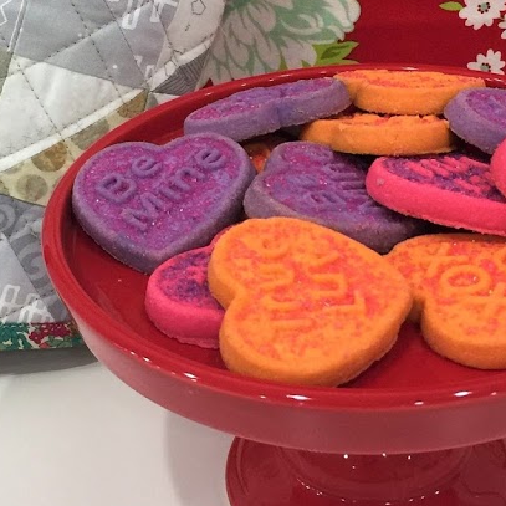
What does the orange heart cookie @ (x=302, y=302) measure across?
I'd say 5.9 cm.
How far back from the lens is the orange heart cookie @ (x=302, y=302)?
About 51.3 cm.
